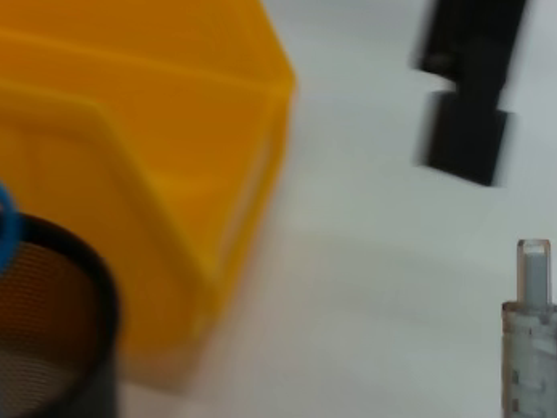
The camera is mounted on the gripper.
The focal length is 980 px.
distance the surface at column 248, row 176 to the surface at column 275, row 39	76 mm
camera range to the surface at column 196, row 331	350 mm
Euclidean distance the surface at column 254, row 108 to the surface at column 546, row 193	161 mm
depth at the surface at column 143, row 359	375 mm
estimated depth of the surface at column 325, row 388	372 mm
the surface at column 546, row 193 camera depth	485 mm
